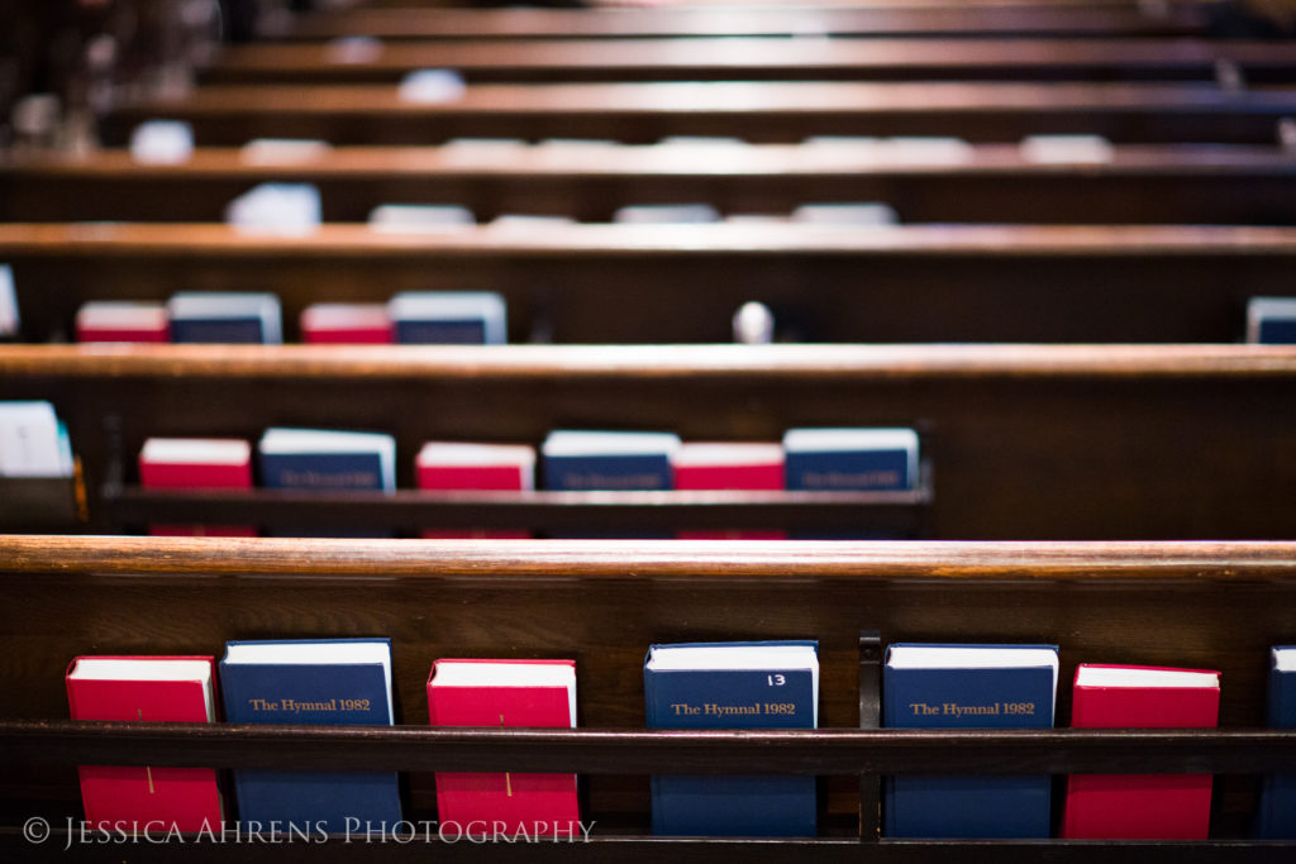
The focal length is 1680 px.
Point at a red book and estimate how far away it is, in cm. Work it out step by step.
Pixel: (157, 706)
Endpoints: (129, 657), (163, 833)
Size in pixels = sqrt((163 - 129)^2 + (833 - 657)^2) = 179 px
Physical size: about 15.7 cm
Depth = focal length * physical size / size in pixels = 1680 * 15.7 / 179 = 147.4 cm
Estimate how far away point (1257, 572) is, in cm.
139.9
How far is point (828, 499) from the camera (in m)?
1.852
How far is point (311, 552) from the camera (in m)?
1.435
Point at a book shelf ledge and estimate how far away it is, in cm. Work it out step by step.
Pixel: (524, 510)
Endpoints: (109, 504), (925, 504)
Size in pixels = 925 - 109 = 816 px
Physical size: about 91.4 cm
Depth = focal length * physical size / size in pixels = 1680 * 91.4 / 816 = 188.2 cm
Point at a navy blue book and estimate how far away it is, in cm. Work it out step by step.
Pixel: (733, 706)
Endpoints: (733, 644), (733, 835)
Size in pixels = 835 - 644 = 191 px
Physical size: about 16.4 cm
Depth = focal length * physical size / size in pixels = 1680 * 16.4 / 191 = 144.3 cm
